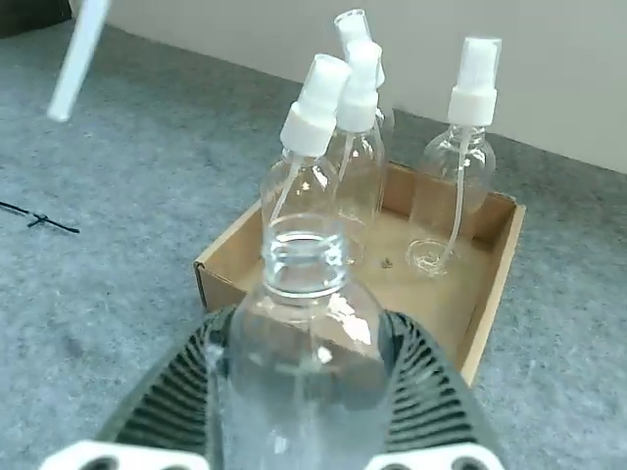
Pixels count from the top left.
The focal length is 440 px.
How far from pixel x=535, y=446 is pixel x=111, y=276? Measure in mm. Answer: 258 millimeters
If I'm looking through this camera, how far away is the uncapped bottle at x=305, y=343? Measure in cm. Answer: 10.2 centimeters
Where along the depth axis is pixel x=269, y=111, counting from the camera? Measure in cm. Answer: 45.9 centimeters
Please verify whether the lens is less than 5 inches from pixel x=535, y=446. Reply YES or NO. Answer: NO
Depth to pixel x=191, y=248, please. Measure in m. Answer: 0.305 meters
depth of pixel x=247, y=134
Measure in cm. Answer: 42.2 centimeters
